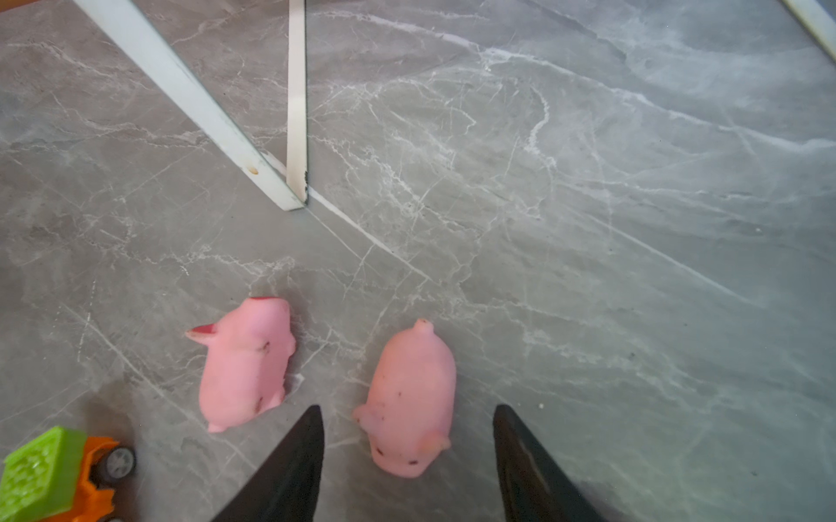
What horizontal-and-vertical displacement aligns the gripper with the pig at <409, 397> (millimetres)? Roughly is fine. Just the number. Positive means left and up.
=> -2, 3
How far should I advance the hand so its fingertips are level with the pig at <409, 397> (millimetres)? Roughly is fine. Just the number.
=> 5
